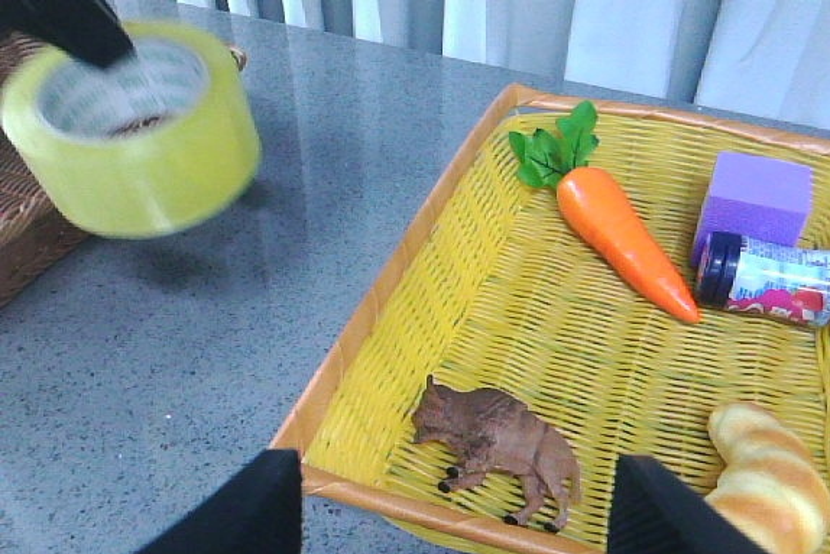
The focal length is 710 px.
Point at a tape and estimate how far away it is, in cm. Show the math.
Position in the image: (139, 148)
Endpoints: (110, 68), (163, 235)
Apparent size = sqrt((163 - 110)^2 + (235 - 68)^2) = 175 px
True size: about 8.3 cm
Distance = focal length * true size / apparent size = 710 * 8.3 / 175 = 33.7 cm
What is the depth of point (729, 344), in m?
0.44
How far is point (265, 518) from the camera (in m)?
0.09
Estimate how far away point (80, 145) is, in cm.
30.2
